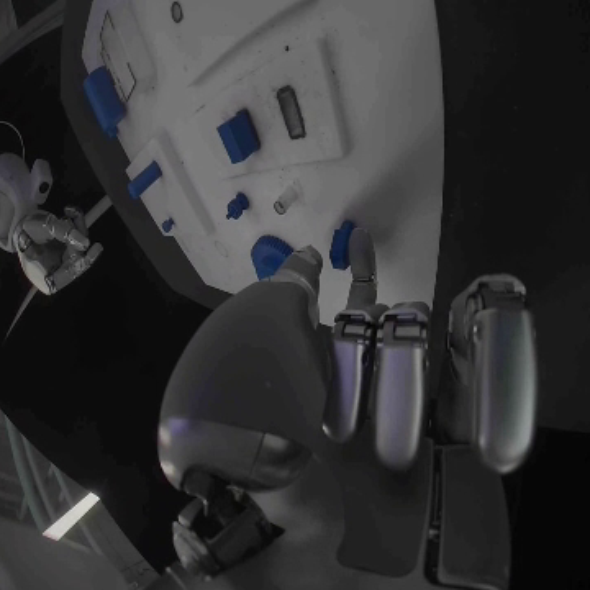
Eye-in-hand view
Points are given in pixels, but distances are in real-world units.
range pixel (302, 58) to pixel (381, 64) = 1.4 inches
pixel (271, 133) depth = 4.7 inches
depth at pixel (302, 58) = 3.2 inches
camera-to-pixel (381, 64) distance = 2.9 inches
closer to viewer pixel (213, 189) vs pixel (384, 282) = pixel (384, 282)
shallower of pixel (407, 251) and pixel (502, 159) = pixel (502, 159)
